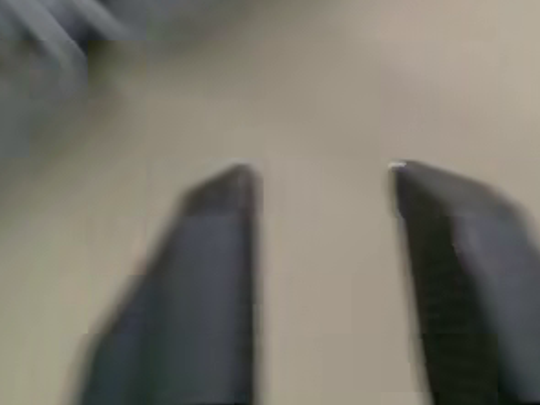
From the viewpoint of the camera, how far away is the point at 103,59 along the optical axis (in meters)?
0.229

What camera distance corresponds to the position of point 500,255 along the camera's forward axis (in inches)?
2.76

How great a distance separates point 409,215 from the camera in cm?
9.0

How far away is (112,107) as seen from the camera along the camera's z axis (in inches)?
8.89

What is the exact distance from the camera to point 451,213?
77 millimetres

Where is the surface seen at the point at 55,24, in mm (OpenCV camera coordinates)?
(-68, -57, 226)

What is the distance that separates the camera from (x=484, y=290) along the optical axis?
67 millimetres

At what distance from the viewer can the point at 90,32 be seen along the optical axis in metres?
0.229

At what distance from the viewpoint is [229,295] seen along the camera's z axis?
0.069 metres

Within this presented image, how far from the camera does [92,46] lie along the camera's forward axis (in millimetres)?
234

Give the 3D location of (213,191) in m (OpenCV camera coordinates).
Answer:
(-0.006, -0.001, 0.085)
